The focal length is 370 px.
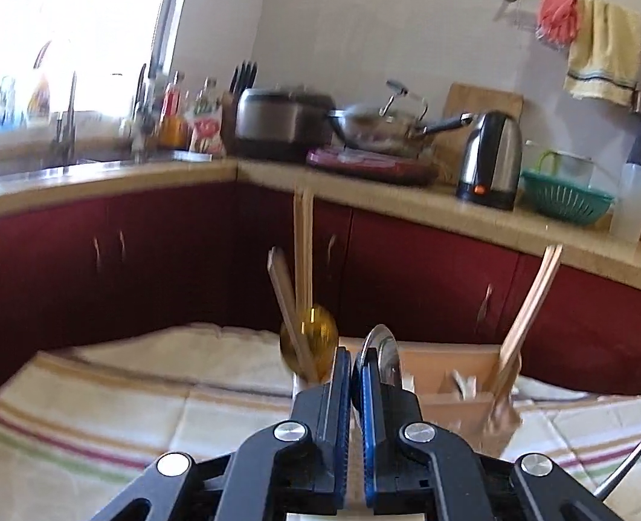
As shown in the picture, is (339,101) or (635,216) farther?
(339,101)

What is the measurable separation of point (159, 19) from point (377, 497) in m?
1.683

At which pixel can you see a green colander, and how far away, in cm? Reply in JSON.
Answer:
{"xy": [568, 198], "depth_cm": 77.1}

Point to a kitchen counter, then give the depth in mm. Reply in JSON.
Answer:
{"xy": [417, 204], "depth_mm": 703}

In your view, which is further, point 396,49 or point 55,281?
point 396,49

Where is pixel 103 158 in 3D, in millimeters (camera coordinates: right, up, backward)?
(-715, 332, -1037)

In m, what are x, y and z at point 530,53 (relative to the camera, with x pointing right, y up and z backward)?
(0.673, 0.694, -0.945)

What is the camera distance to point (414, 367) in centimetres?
28.2

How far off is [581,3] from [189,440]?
1.408 m

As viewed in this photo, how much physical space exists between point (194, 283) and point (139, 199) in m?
0.287

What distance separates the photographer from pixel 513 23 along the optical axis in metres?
0.946

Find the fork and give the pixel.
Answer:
[635, 458]

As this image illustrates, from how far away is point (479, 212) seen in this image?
2.302 ft

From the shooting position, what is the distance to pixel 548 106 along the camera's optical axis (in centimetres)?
96.0

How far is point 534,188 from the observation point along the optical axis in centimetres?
84.5

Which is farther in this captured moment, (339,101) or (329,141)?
(339,101)

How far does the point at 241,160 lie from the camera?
1.059 meters

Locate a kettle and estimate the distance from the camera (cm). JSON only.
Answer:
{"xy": [493, 162], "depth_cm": 74.7}

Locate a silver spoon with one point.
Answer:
(384,355)

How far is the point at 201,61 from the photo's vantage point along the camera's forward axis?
1348 millimetres

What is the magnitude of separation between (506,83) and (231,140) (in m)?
0.930

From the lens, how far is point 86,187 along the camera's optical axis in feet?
1.948
